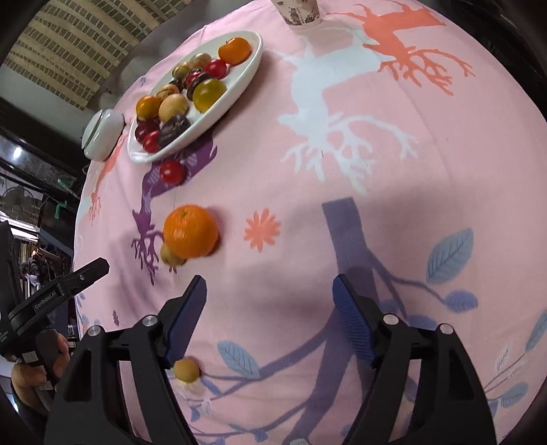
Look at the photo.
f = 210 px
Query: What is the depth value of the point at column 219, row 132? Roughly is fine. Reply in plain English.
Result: The point at column 219, row 132 lies at roughly 21 cm from the camera.
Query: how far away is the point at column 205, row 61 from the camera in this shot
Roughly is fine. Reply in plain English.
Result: The depth of the point at column 205, row 61 is 25 cm.
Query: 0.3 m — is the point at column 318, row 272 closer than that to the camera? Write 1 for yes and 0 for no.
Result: 1
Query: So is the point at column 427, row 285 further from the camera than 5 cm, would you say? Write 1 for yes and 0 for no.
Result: 1
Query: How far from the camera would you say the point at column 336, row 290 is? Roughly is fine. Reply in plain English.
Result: The estimated depth of the point at column 336, row 290 from the camera is 11 cm.
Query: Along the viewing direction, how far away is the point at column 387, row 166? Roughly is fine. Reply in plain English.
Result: The point at column 387, row 166 appears at a camera distance of 13 cm.
